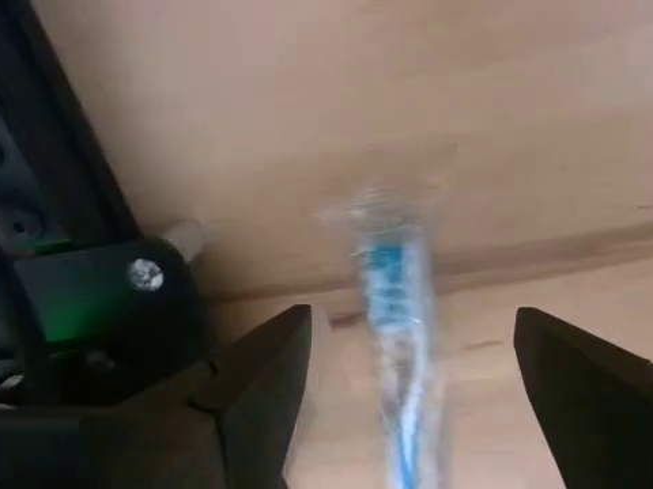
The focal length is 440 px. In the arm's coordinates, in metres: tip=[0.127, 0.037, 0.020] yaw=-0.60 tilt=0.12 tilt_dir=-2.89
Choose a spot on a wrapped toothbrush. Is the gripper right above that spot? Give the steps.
Wrapped toothbrush: pixel (391, 313)
Where the gripper would land: (421, 255)
Offset right in the image: about -0.009 m
Offset up in the image: about -0.022 m
Image right, in the arm's axes = (cos(yaw), sin(yaw)) = (cos(-0.60), sin(-0.60)) = (0.825, -0.565)
Image up, in the arm's axes = (-sin(yaw), cos(yaw)) = (0.565, 0.825)
Move = offset right * image right + offset up * image up = -0.009 * (0.825, -0.565) + (-0.022) * (0.565, 0.825) = (-0.020, -0.013) m
New position = tip + move = (0.127, 0.037) + (-0.020, -0.013) = (0.107, 0.024) m
Distance to move = sqrt((-0.020)^2 + (-0.013)^2) = 0.024 m
Lined up (within 0.02 m)? 0.024 >= 0.02, so no
